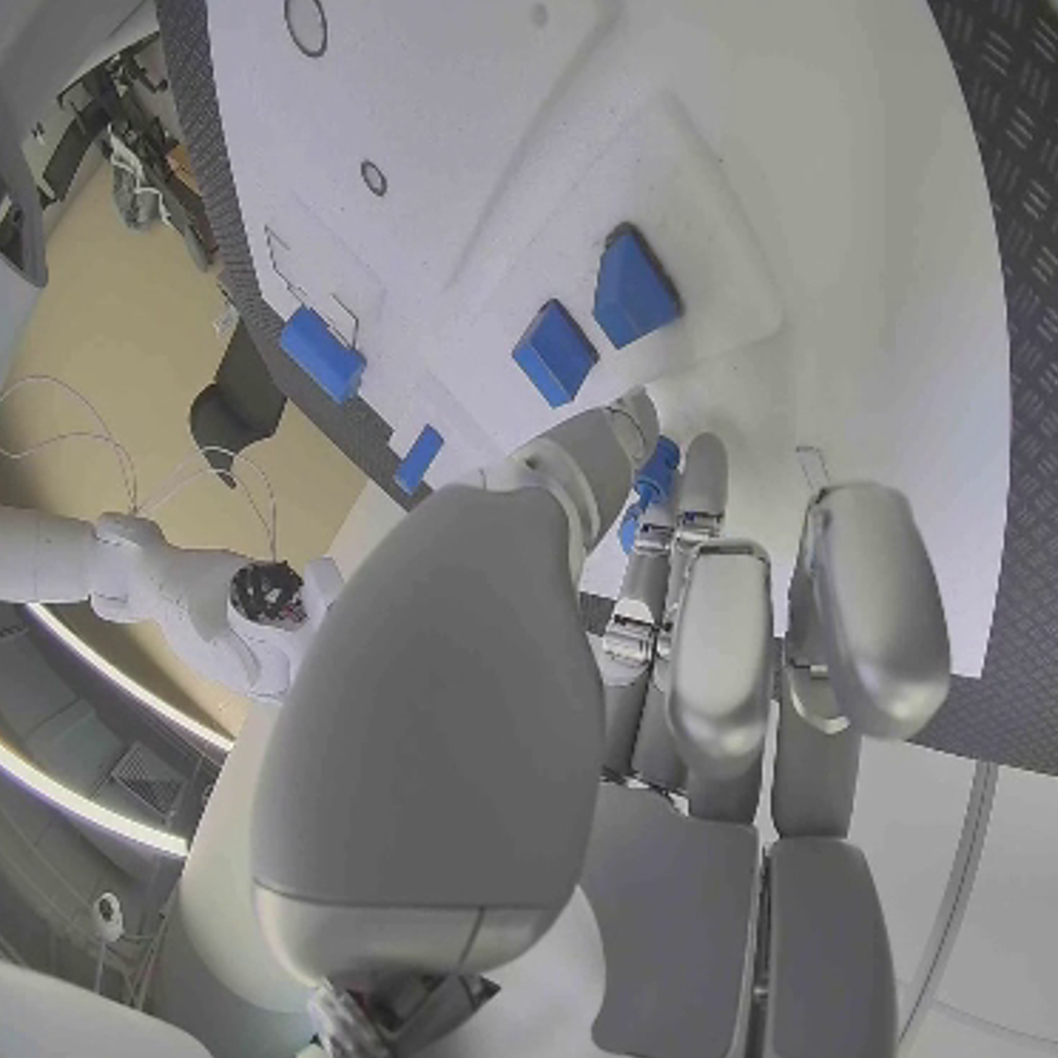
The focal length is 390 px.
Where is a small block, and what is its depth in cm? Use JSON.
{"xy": [635, 297], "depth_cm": 8.4}
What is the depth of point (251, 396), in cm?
100.9
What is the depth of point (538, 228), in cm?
9.9
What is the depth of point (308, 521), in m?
1.45
